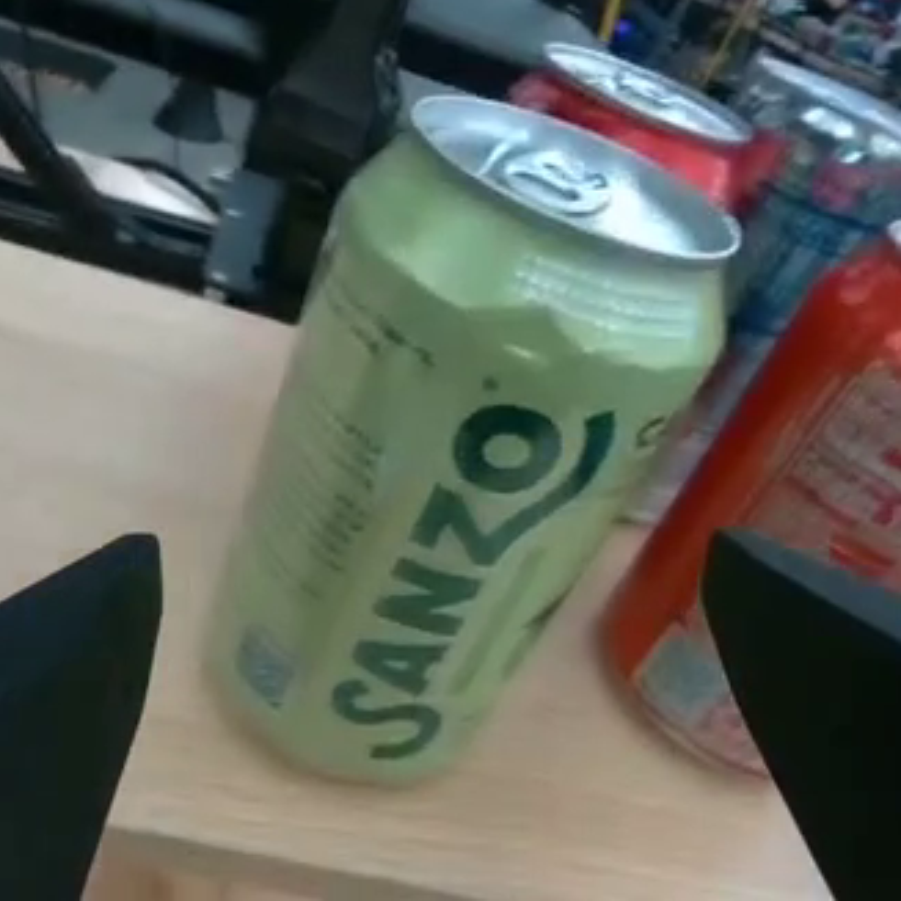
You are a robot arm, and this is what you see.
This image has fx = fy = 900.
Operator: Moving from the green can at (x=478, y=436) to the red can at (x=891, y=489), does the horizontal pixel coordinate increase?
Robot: yes
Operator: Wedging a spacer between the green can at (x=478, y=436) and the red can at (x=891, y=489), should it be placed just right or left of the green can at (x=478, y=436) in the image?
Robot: right
